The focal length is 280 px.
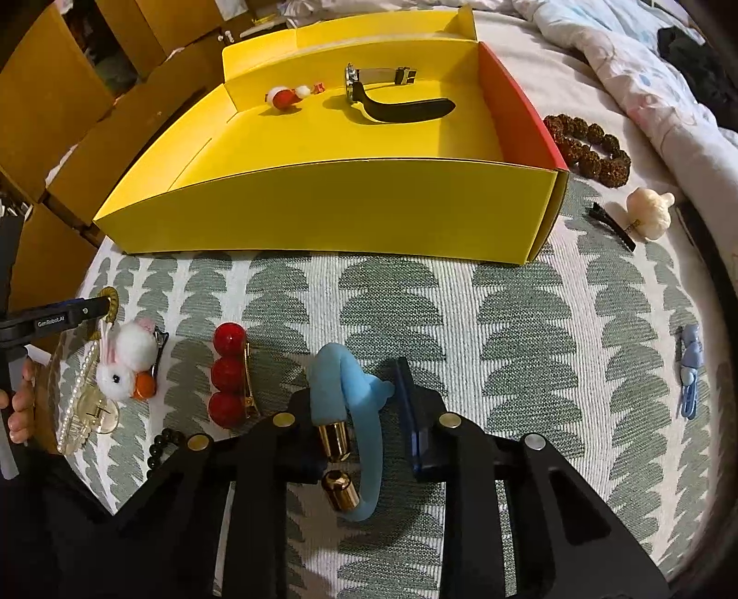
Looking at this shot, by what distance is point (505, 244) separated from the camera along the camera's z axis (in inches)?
4.29

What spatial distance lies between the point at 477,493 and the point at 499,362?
7.3 centimetres

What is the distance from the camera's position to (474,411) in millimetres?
106

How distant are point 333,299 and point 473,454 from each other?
0.318ft

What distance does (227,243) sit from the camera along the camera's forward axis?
156 mm

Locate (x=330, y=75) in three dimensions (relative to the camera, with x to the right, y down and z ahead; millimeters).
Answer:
(-40, -255, 256)

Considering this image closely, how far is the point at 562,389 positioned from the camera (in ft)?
0.322

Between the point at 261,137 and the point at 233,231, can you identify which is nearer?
the point at 233,231

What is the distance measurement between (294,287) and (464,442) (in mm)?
113

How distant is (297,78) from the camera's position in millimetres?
262

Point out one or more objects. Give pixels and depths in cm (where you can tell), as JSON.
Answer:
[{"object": "light blue bracelet", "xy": [364, 414]}, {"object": "red ball hair clip", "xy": [228, 373], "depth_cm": 12.4}, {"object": "yellow box", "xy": [332, 211], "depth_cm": 11.7}, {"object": "white bunny clip", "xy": [128, 360], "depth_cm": 12.8}, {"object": "watch", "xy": [407, 112], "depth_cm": 18.0}]

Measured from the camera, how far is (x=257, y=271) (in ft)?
0.535

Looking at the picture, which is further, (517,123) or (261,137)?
(261,137)

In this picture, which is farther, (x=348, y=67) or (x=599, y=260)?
(x=348, y=67)

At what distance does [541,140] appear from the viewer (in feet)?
0.269

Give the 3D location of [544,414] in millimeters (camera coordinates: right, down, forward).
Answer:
(77, 51, 97)

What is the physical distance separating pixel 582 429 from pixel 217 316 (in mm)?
205

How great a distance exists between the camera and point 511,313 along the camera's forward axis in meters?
0.114
